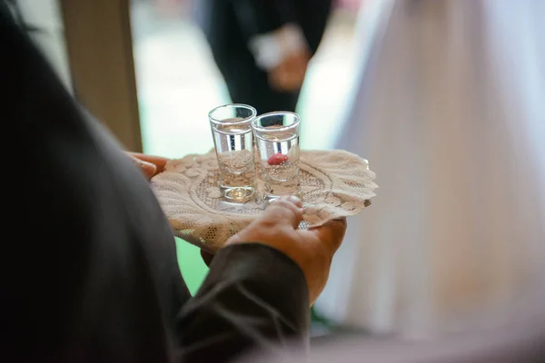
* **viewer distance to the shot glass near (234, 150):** 963 mm
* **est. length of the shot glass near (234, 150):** 101 mm
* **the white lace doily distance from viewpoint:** 895 mm
